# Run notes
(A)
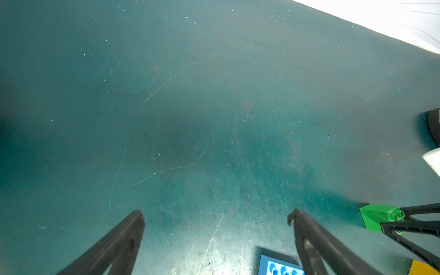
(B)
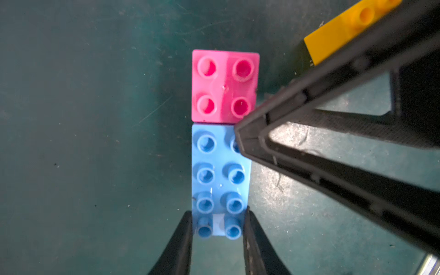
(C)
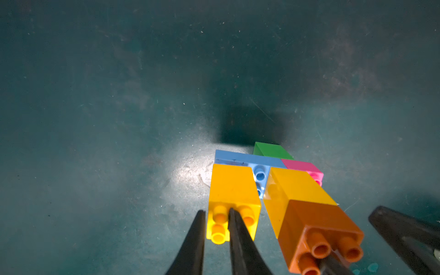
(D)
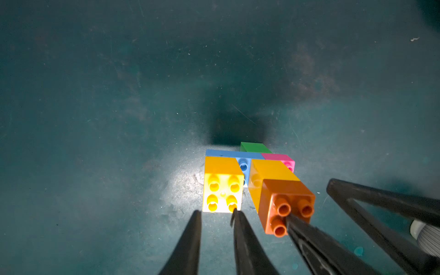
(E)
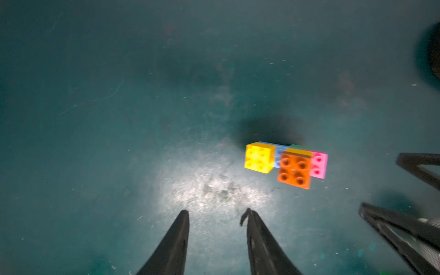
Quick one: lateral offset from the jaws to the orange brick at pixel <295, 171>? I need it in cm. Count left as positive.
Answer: -8.6
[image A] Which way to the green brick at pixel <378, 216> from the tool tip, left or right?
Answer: right
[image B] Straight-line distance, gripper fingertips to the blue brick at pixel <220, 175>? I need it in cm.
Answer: 3.0
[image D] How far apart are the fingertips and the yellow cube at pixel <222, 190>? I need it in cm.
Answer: 3.0
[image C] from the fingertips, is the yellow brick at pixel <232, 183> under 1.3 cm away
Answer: No
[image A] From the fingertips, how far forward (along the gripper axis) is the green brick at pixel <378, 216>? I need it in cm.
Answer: 9.6
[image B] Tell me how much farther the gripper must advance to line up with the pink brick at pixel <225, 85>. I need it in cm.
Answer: 2.0
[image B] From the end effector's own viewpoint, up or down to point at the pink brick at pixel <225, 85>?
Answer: up
